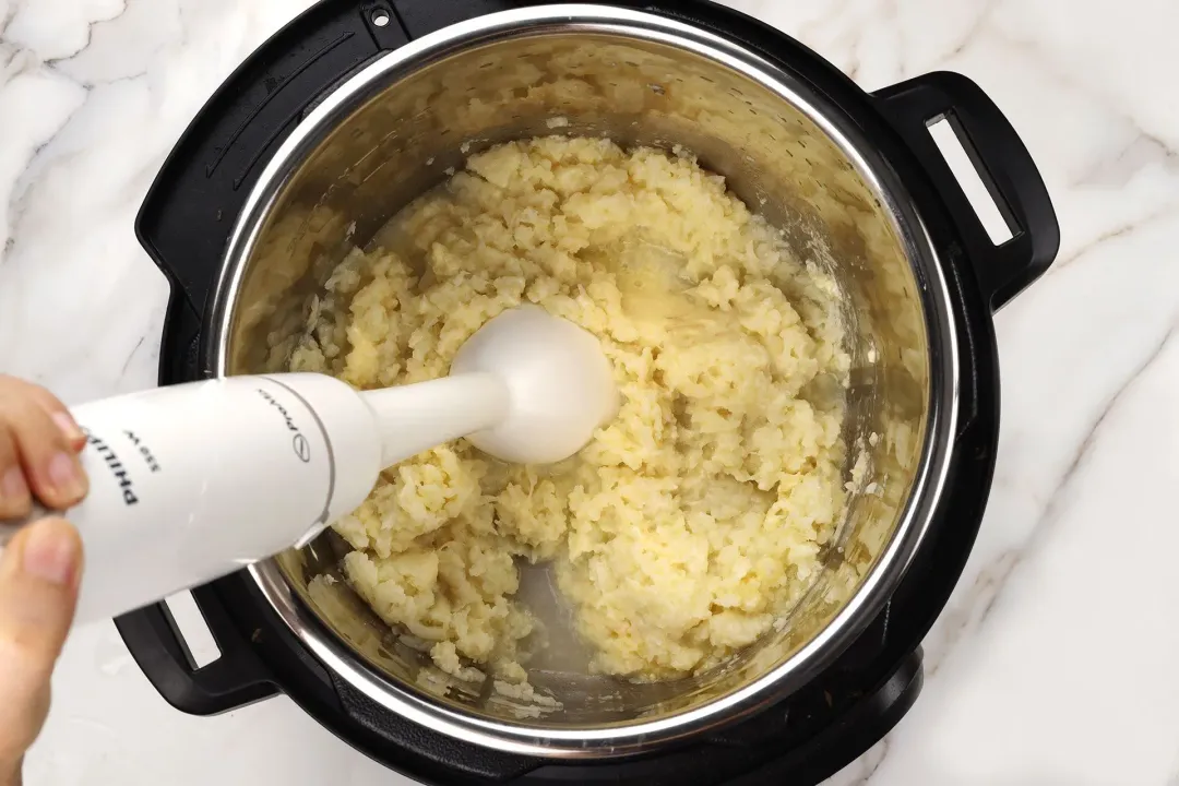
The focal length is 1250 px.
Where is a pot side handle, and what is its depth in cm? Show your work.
Location: (992, 173)
Edge pixels: (923, 75), (1035, 278)
Size in pixels = sqrt((1035 - 923)^2 + (278 - 75)^2) = 232 px
Physical size ≈ 7.2 cm
Depth = focal length * physical size / size in pixels = 1250 * 7.2 / 232 = 38.8 cm
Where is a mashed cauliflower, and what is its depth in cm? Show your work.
Location: (644, 476)
Edge pixels: (512, 146), (681, 674)
Size in pixels = sqrt((681 - 512)^2 + (674 - 146)^2) = 554 px
Physical size ≈ 19.9 cm
Depth = focal length * physical size / size in pixels = 1250 * 19.9 / 554 = 44.9 cm
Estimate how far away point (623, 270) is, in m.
0.464
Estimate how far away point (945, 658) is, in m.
0.468
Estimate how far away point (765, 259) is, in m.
0.460
